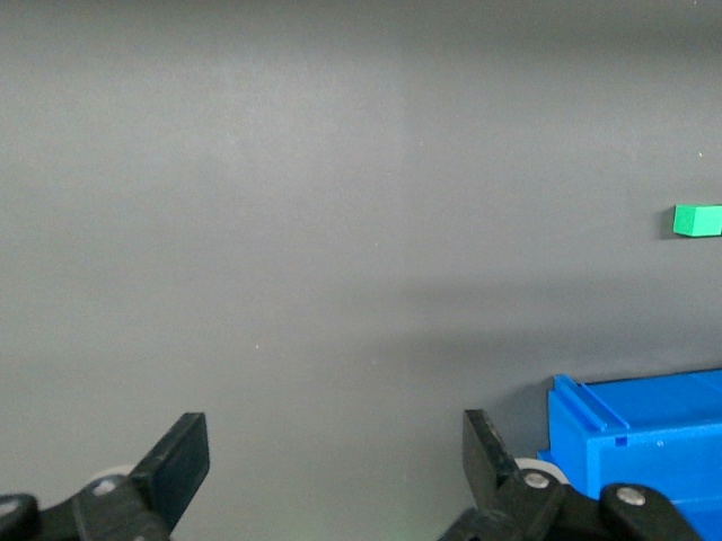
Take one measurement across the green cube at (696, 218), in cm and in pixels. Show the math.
Actual size ≈ 3.8 cm
Edge pixels: (696, 205), (696, 237)
Size in pixels = 237 - 205 = 32 px
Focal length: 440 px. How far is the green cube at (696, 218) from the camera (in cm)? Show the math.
Distance from the camera = focal length · actual size / size in pixels = 440 · 3.8 / 32 = 52.2 cm
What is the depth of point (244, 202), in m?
0.55
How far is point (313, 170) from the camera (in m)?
0.54
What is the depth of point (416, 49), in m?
0.51
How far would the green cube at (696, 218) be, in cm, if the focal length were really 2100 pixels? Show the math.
Distance from the camera = focal length · actual size / size in pixels = 2100 · 3.8 / 32 = 249.4 cm
